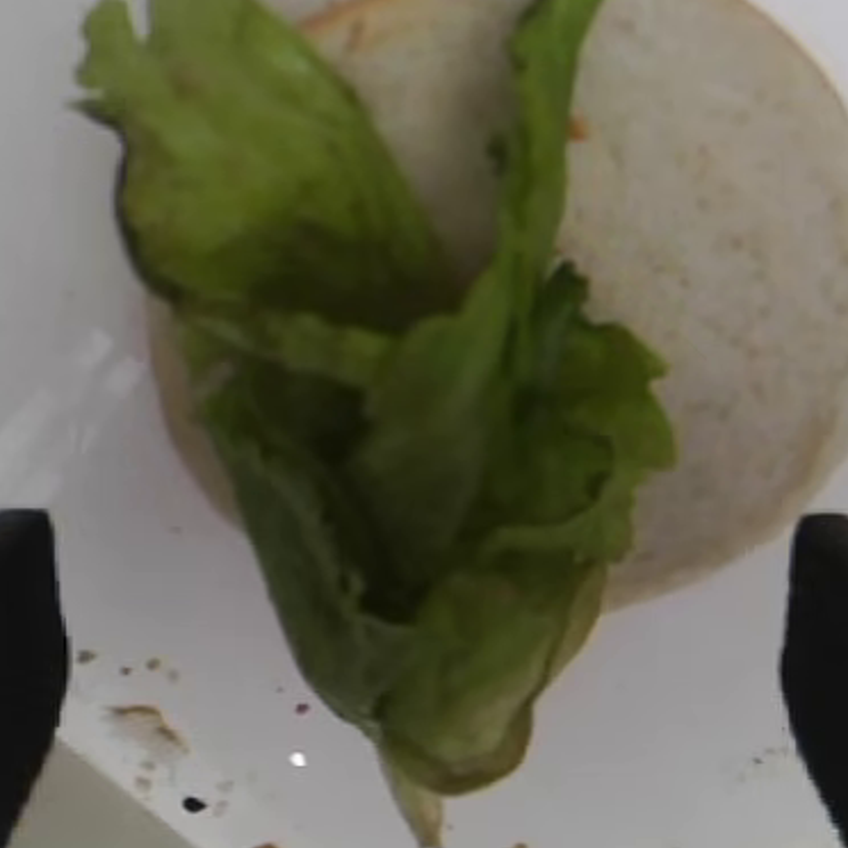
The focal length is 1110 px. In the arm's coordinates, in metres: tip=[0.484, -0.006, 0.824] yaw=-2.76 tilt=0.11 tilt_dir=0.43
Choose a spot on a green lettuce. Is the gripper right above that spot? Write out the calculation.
Green lettuce: pixel (377, 397)
Spot straight below the gripper: (429, 568)
Gap right in the picture ≈ -0.007 m
Gap up in the picture ≈ 0.021 m
Picture right, in the arm's axes = (cos(yaw), sin(yaw)) = (cos(-2.76), sin(-2.76)) = (-0.928, -0.372)
Picture up, in the arm's axes = (-sin(yaw), cos(yaw)) = (0.372, -0.928)
Move = gap right × picture right + gap up × picture up = -0.007 × (-0.928, -0.372) + 0.021 × (0.372, -0.928) = (0.014, -0.017) m
Goal = tip + move = (0.484, -0.006) + (0.014, -0.017) = (0.498, -0.023) m
Length of the move = √(0.014² + (-0.017)²) = 0.022 m
Lined up (within 0.02 m)? 0.022 ≥ 0.02, so no
